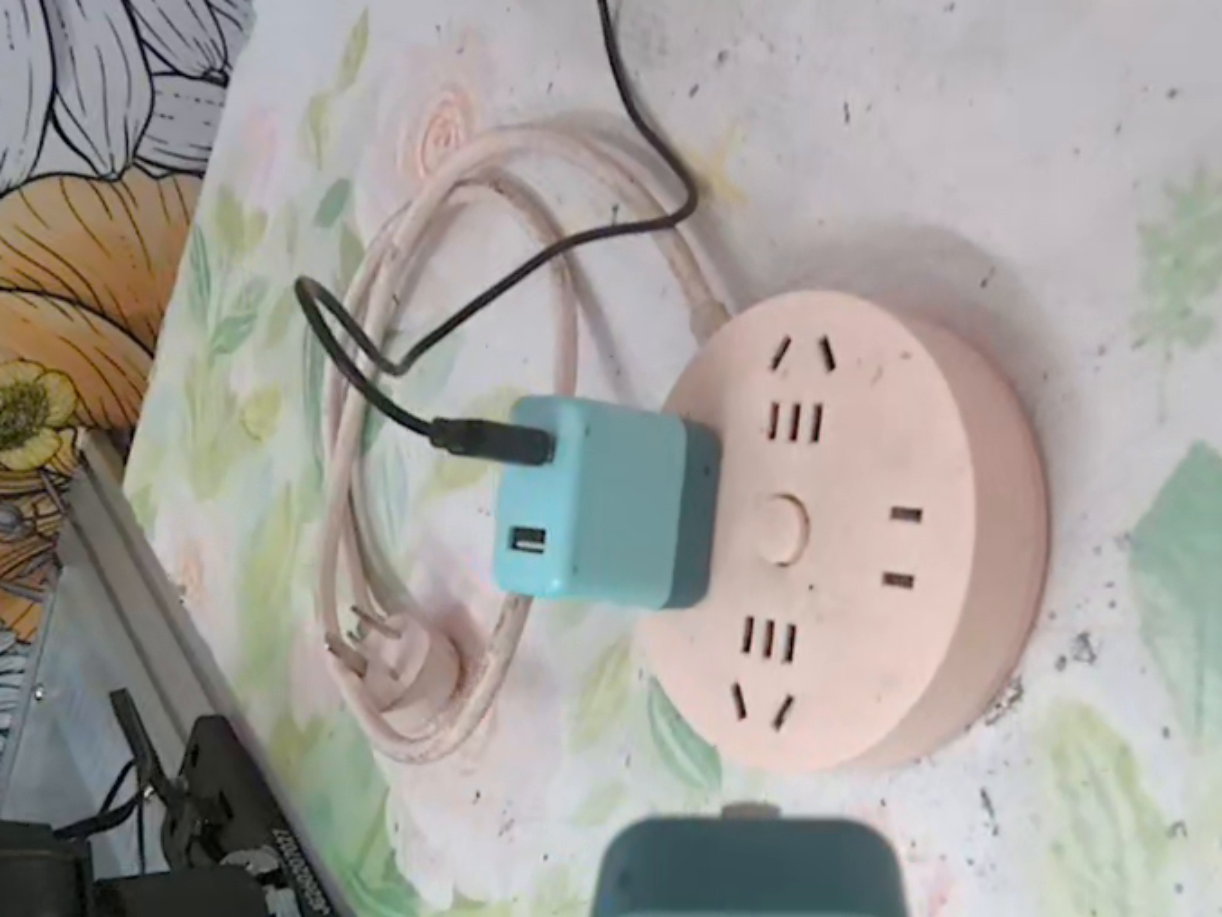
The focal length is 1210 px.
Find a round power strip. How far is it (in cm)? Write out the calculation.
Position in the image: (849, 647)
Edges: (715, 522), (1045, 560)
Size in the image = √((1045 - 715)² + (560 - 522)²) = 332 px
True size ≈ 7.5 cm
Depth = focal length · true size / size in the image = 1210 · 7.5 / 332 = 27.3 cm
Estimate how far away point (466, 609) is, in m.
0.402
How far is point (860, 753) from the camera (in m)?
0.253
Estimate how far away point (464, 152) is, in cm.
38.2
